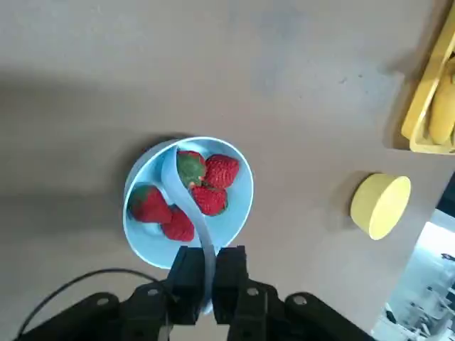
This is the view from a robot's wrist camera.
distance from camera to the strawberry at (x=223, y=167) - 246 millimetres
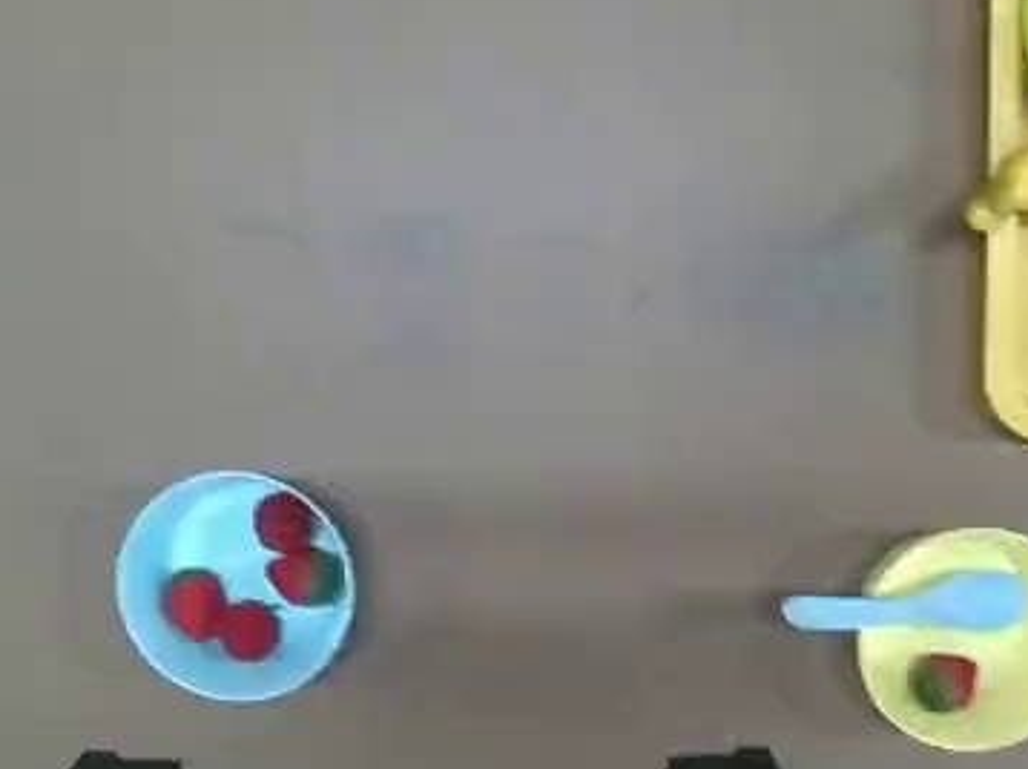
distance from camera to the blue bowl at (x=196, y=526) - 589 millimetres
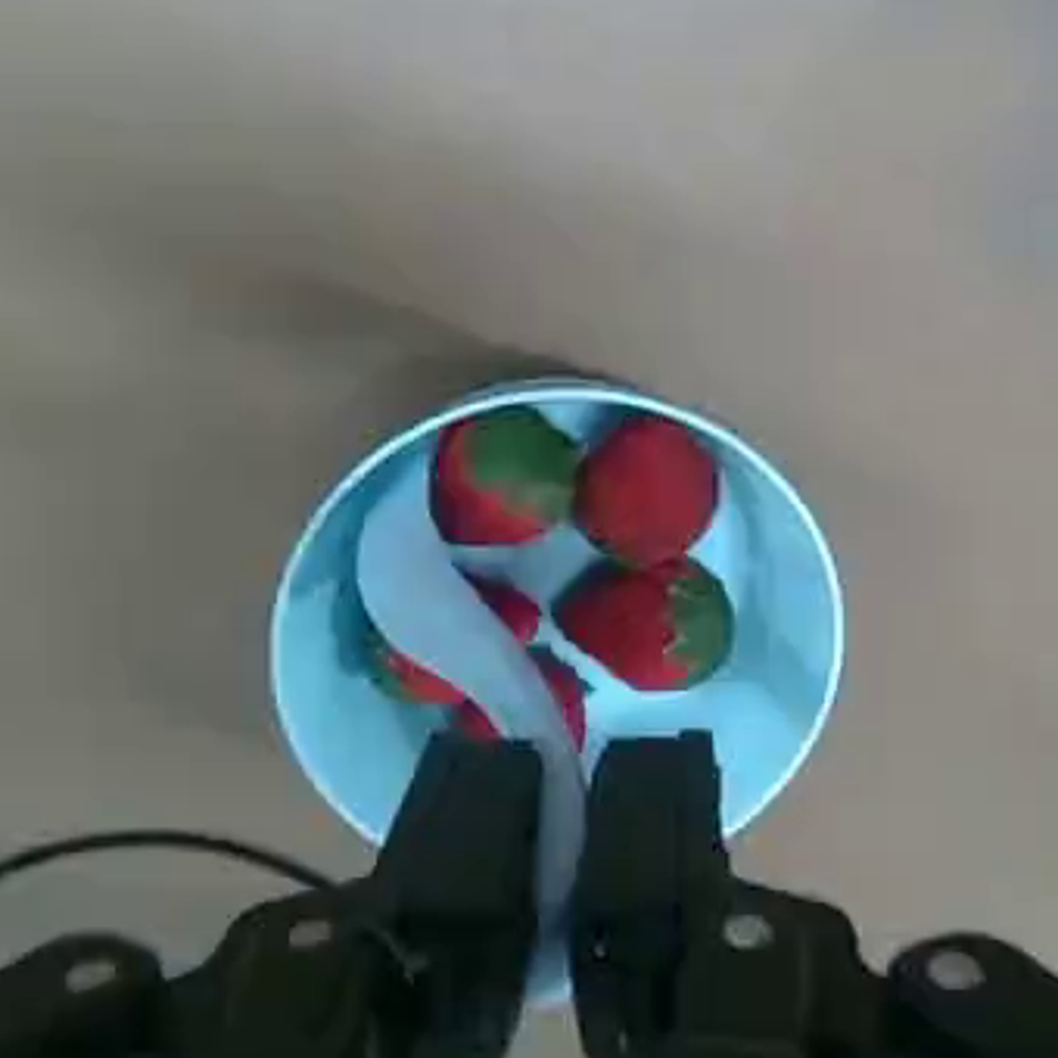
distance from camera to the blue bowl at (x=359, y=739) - 263 millimetres
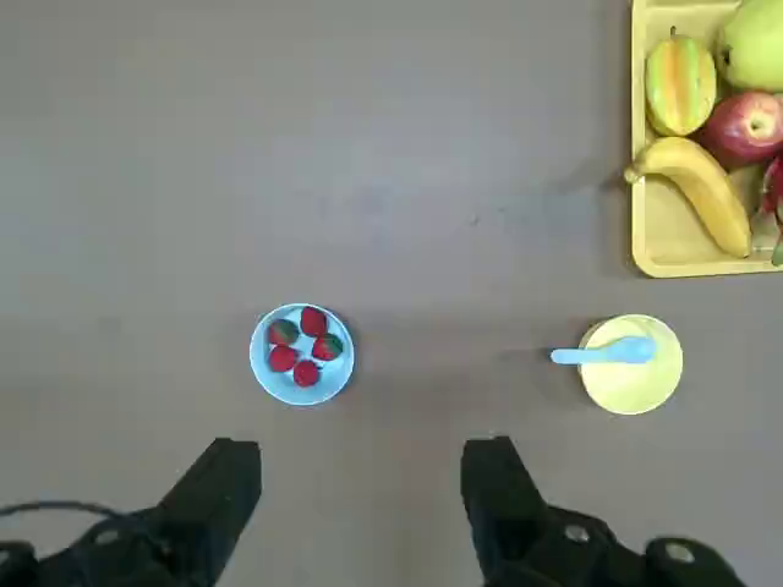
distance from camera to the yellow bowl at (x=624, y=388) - 576 millimetres
